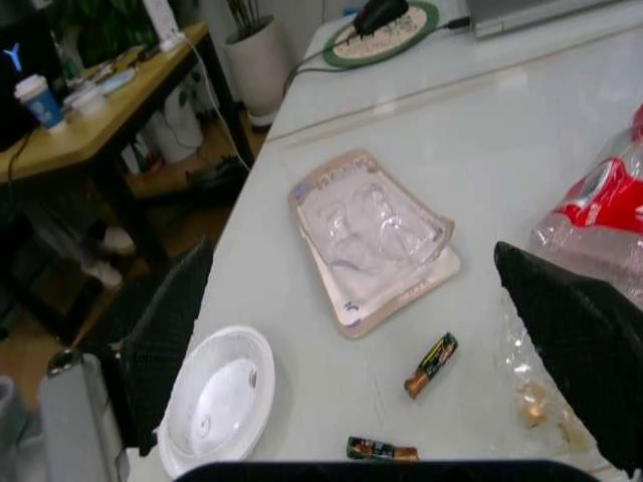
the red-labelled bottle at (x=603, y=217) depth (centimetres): 21
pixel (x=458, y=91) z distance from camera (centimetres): 41
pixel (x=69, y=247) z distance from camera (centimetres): 157
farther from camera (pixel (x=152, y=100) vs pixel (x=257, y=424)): pixel (x=152, y=100)
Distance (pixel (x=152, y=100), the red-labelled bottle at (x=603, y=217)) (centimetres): 123
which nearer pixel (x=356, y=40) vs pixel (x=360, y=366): pixel (x=360, y=366)
